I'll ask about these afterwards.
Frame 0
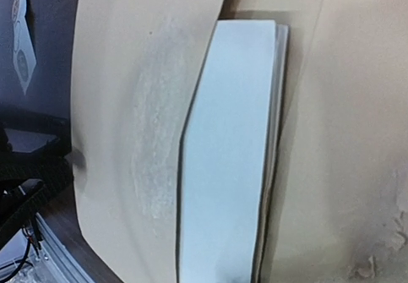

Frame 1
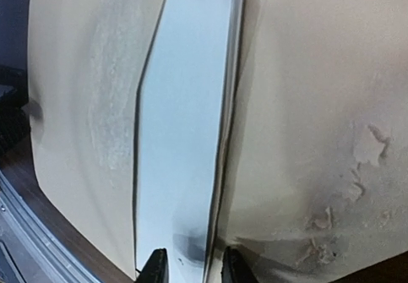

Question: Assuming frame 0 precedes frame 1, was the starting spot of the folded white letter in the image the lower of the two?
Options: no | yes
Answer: yes

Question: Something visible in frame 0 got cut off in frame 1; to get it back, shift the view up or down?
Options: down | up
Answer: up

